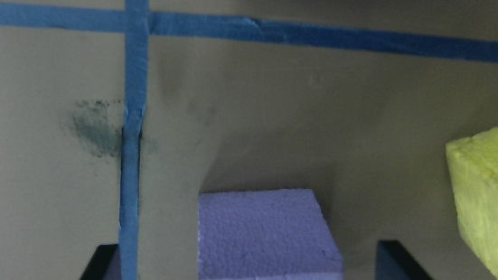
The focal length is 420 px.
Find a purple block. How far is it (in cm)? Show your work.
Location: (268, 249)
Edge pixels: (198, 253), (339, 253)
Size in pixels = 339 - 198 = 141 px
Real size ~ 5.7 cm
Depth = focal length * real size / size in pixels = 420 * 5.7 / 141 = 17.0 cm
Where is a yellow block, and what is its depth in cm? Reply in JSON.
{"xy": [477, 196], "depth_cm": 19.0}
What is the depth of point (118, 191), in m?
0.213
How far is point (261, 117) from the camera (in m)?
0.200
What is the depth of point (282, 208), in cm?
19.9
